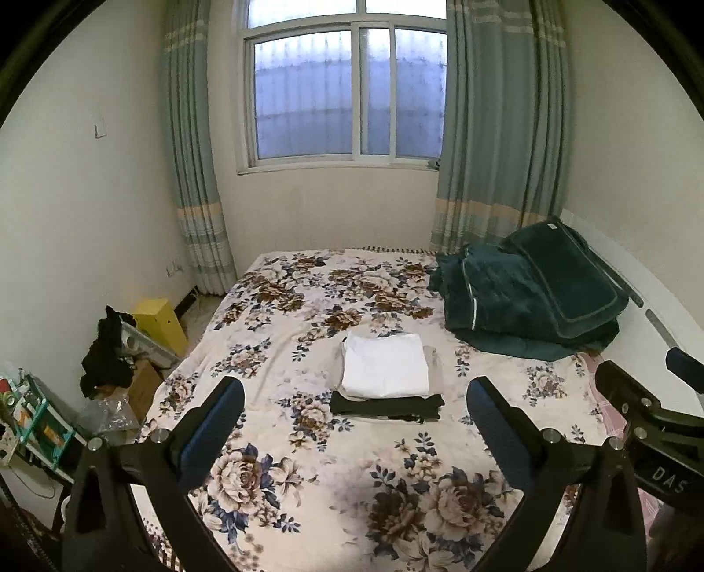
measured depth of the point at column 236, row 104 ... 1.35 metres.
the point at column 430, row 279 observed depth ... 1.31 metres.
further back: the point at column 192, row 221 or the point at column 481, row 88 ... The point at column 192, row 221.
